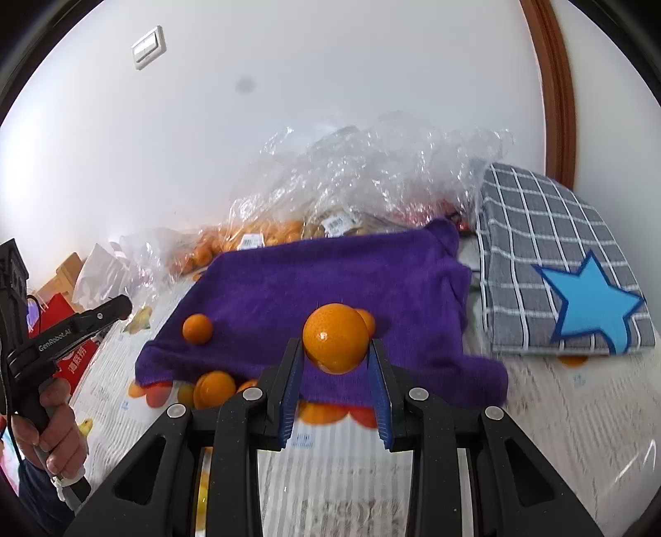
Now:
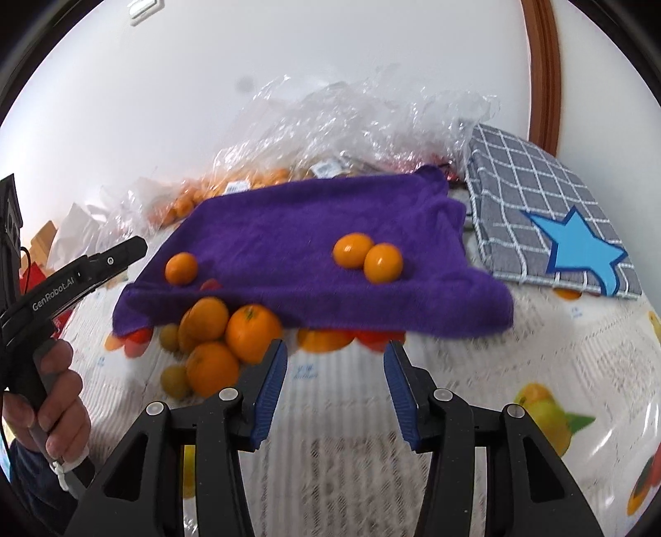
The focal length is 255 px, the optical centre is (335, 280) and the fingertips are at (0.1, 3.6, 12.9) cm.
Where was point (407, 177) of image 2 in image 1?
[417, 234]
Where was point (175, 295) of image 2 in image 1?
[191, 355]
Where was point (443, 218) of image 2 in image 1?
[447, 287]
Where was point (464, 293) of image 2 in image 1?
[453, 381]
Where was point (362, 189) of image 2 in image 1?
[371, 248]
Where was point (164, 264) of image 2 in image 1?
[181, 323]
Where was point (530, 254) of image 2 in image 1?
[535, 321]
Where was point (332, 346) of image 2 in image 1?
[328, 419]
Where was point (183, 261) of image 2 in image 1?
[198, 322]
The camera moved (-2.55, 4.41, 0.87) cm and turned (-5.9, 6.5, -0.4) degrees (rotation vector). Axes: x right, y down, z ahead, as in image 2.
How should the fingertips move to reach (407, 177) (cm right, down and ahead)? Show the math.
Same point in image 1: (417, 234)
Lens distortion: too large to triangulate
Estimated depth ≈ 30.7 cm
Right of the camera ≈ 9.5 cm
Down from the camera ≈ -13.4 cm
From the fingertips = (right, down, depth) − fingertips = (9.5, -13.4, 30.7) − (0.1, 3.6, 12.9) = (9.4, -17.0, 17.8) cm
Between the fingers? no
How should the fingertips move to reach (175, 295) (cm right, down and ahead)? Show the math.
Same point in image 1: (191, 355)
Lens distortion: too large to triangulate
Estimated depth ≈ 19.7 cm
Right of the camera ≈ -14.4 cm
Down from the camera ≈ 1.4 cm
From the fingertips = (right, down, depth) − fingertips = (-14.4, 1.4, 19.7) − (0.1, 3.6, 12.9) = (-14.5, -2.2, 6.8) cm
Between the fingers? no
